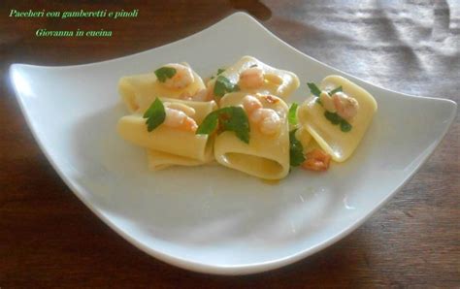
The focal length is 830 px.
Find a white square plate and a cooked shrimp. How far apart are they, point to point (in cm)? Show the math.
White square plate: pixel (219, 195), depth ≈ 44.2 cm
Cooked shrimp: pixel (180, 120), depth ≈ 45.3 cm
Difference in the image plane ≈ 4.6 cm
Depth difference = 45.3 - 44.2 = 1.1 cm
Distance = sqrt(difference in the image plane^2 + depth difference^2) = sqrt(4.6^2 + 1.1^2) = 4.7 cm
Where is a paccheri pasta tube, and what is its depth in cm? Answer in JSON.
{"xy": [170, 138], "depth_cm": 45.4}
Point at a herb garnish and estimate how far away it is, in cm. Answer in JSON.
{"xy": [226, 122], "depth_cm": 45.6}
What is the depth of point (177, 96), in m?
0.480
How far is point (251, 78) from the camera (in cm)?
47.5
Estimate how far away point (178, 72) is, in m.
0.479
